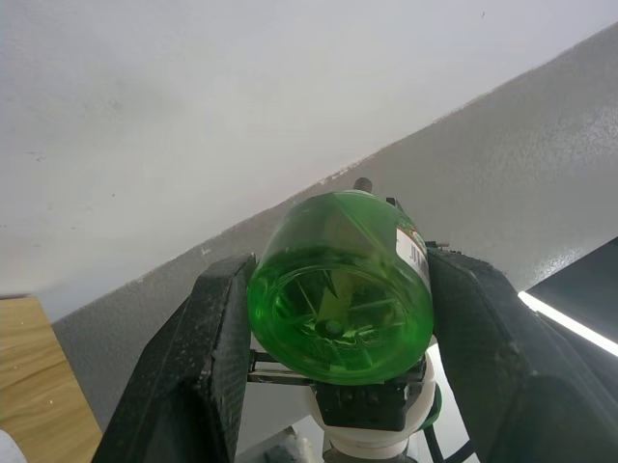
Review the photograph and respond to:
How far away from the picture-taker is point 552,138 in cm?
67.0

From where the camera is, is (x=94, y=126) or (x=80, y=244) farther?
(x=80, y=244)

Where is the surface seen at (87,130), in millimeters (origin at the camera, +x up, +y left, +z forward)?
(58, 131, 228)

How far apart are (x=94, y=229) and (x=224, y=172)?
138 millimetres

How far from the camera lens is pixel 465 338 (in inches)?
2.91

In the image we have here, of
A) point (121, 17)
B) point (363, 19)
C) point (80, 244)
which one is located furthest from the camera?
point (80, 244)

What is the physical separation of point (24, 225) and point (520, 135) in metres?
0.717

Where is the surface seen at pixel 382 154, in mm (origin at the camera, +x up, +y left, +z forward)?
(125, -131, 662)

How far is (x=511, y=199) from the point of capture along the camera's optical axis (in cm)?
67.8

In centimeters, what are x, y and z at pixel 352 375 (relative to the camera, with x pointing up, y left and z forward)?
(-3.5, -1.1, 9.1)

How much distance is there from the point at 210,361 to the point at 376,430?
0.465 ft

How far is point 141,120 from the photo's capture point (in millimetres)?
248

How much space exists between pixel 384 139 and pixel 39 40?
53.3cm

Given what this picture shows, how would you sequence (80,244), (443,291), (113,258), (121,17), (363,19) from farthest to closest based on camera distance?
1. (113,258)
2. (80,244)
3. (363,19)
4. (121,17)
5. (443,291)

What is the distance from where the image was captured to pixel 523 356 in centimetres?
5.9

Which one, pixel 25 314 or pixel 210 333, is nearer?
pixel 210 333

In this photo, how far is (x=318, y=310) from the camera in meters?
0.086

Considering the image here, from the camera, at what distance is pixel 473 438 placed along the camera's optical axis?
0.070 m

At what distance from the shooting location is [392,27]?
12.51 inches

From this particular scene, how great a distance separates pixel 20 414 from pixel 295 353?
0.397 meters

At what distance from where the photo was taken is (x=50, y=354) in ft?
1.397

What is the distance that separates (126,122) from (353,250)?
0.707ft
